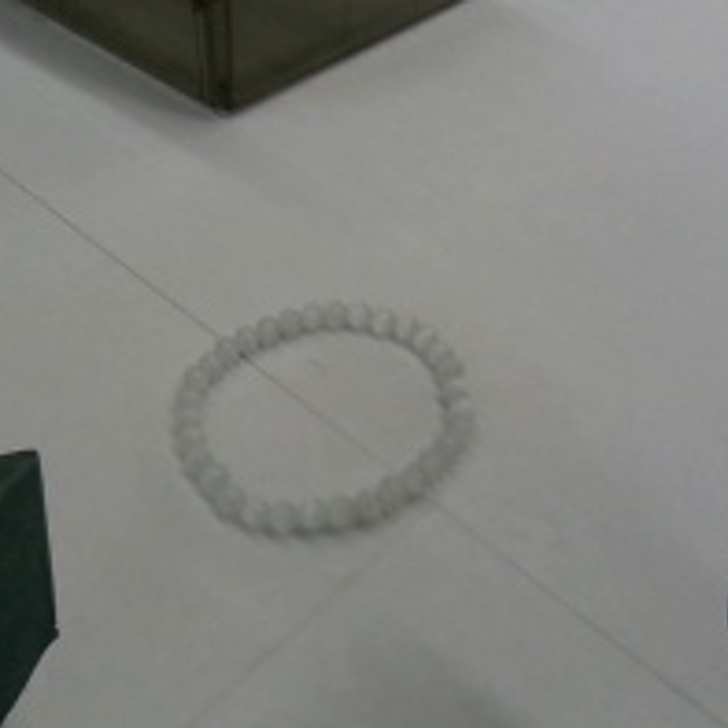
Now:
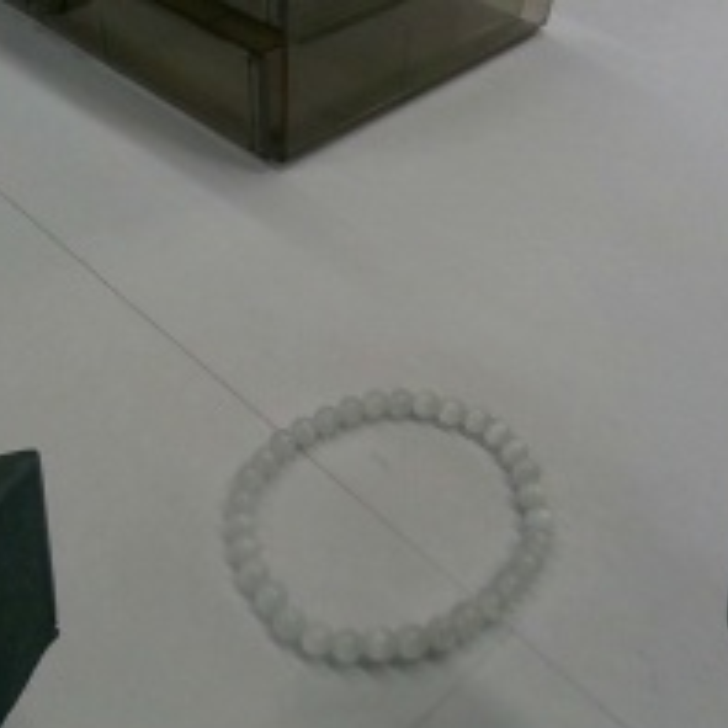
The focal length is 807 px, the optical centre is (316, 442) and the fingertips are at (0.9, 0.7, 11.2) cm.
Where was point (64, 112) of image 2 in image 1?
[24, 70]
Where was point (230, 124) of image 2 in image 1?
[180, 76]
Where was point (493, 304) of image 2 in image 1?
[425, 231]
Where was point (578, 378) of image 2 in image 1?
[501, 292]
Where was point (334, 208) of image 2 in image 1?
[279, 151]
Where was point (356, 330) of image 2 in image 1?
[297, 255]
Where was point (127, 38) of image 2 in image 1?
[83, 1]
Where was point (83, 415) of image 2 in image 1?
[41, 334]
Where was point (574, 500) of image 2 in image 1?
[495, 395]
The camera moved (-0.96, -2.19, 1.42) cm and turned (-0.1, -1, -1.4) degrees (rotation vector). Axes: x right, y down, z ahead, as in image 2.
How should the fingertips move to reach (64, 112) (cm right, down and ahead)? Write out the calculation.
Match in image 1: (24, 70)
Lens distortion: small
Without the rotation = (24, 70) rotated by (0.1, 1, 1.4) degrees = (49, 64)
Disparity in y = 64 - 112 = -48 px
Pixels from centre = 64 - 442 = -378 px
Depth = (focal length * move down - pixels from centre * move ahead) / disparity = (807 * (-2.19) - (-378) * 1.42) / (-48) = (-1767.33 - (-536.76)) / (-48) = -1230.57 / (-48) = 25.6 cm
Right of the camera = (x - centre x) * depth / focal length = (64 - 316) * 25.6 / 807 = -8.0 cm
Down from the camera = (y - centre y) * depth / focal length = (112 - 442) * 25.6 / 807 = -10.5 cm
Offset = (right, down, depth) - fingertips = (-8.0, -10.5, 25.6) - (0.9, 0.7, 11.2) = (-8.9, -11.2, 14.4) cm
Between the fingers? no
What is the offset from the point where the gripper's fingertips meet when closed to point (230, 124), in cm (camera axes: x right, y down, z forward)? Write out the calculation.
Match in image 1: (180, 76)
Lens distortion: small
Without the rotation = (180, 76) rotated by (0.1, 1, 1.4) degrees = (203, 72)
Disparity in y = 72 - 124 = -52 px
Pixels from centre = 72 - 442 = -370 px
Depth = (focal length * move down - pixels from centre * move ahead) / disparity = (807 * (-2.19) - (-370) * 1.42) / (-52) = (-1767.33 - (-525.4)) / (-52) = -1241.93 / (-52) = 23.9 cm
Right of the camera = (x - centre x) * depth / focal length = (230 - 316) * 23.9 / 807 = -2.5 cm
Down from the camera = (y - centre y) * depth / focal length = (124 - 442) * 23.9 / 807 = -9.4 cm
Offset = (right, down, depth) - fingertips = (-2.5, -9.4, 23.9) - (0.9, 0.7, 11.2) = (-3.4, -10.1, 12.7) cm
Between the fingers? no
